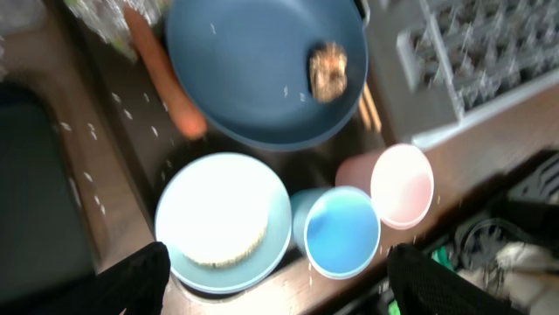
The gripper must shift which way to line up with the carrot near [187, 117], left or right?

left

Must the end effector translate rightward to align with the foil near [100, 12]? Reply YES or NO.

NO

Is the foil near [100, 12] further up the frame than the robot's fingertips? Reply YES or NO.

YES

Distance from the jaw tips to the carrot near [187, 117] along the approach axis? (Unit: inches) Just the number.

6.9

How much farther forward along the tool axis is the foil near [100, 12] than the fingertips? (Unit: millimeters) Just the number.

210

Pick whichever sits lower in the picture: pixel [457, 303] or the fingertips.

pixel [457, 303]

